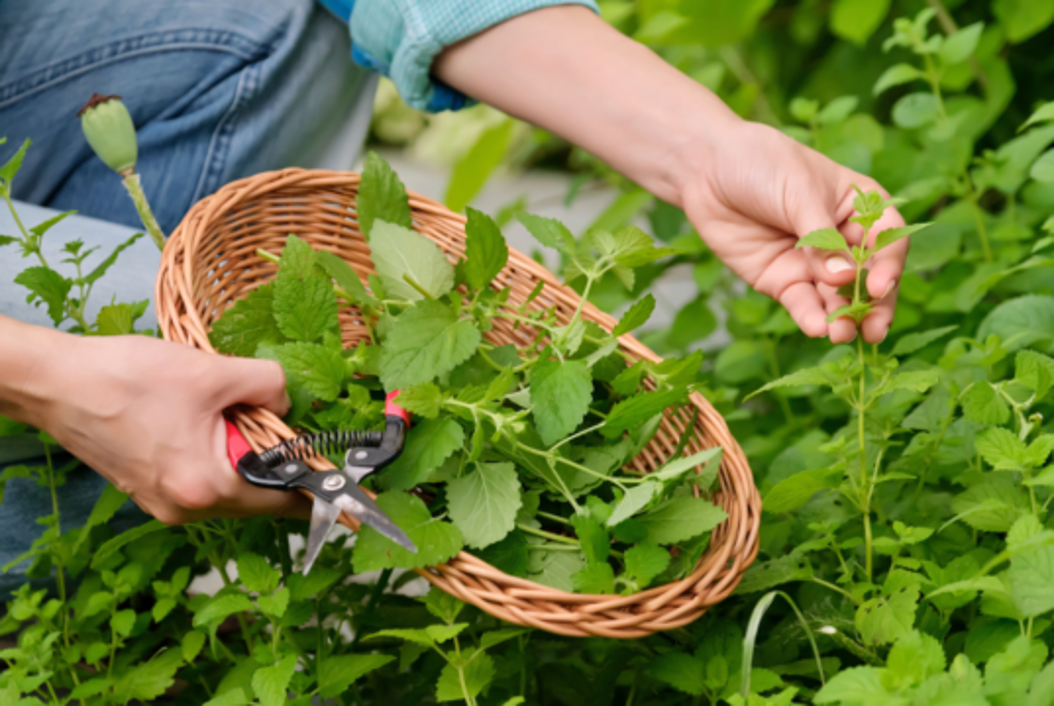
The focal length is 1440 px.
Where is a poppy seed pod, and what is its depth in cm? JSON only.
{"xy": [110, 132], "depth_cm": 103.9}
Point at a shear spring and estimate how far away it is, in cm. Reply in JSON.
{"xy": [320, 446], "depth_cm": 92.6}
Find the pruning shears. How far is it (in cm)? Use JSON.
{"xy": [328, 481], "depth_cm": 88.9}
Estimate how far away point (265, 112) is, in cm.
140.4
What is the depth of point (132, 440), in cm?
90.6
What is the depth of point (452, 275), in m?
1.071
